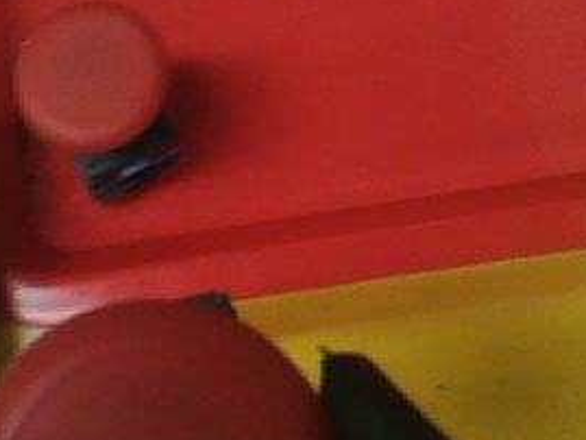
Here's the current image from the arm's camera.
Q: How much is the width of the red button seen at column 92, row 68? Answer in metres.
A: 0.037 m wide.
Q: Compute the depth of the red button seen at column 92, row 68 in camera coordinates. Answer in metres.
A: About 0.261 m.
